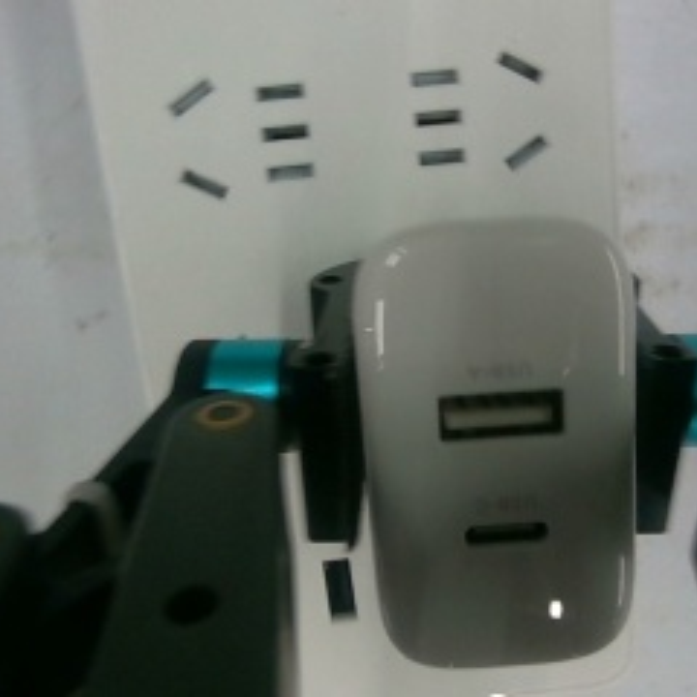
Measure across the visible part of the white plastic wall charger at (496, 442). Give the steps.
Real size: about 3.5 cm
Opposite edges: (366, 452), (632, 433)
Apparent size = sqrt((632 - 366)^2 + (452 - 433)^2) = 267 px
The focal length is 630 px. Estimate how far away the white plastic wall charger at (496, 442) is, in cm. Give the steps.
Depth = focal length * real size / apparent size = 630 * 3.5 / 267 = 8.3 cm
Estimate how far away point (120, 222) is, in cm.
10.5
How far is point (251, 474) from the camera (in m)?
0.065
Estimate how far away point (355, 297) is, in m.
0.081
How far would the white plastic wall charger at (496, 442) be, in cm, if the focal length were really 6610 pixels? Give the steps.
Depth = focal length * real size / apparent size = 6610 * 3.5 / 267 = 86.6 cm
